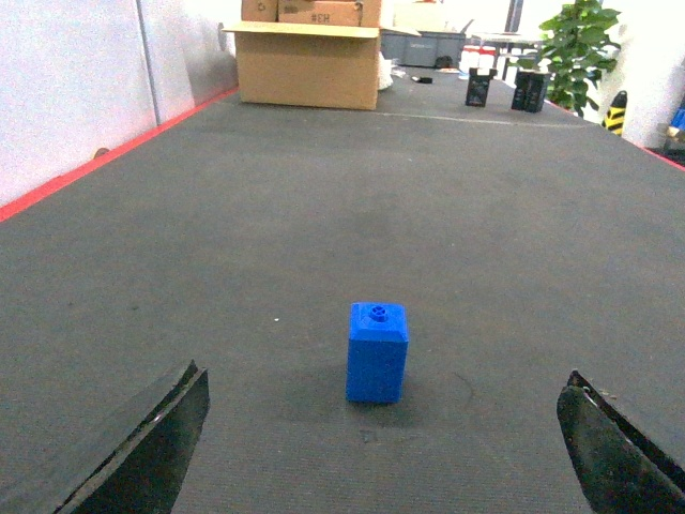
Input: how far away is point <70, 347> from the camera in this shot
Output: 395 millimetres.
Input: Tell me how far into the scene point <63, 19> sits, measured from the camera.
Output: 775 millimetres.
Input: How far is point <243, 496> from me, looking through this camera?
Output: 282 millimetres.
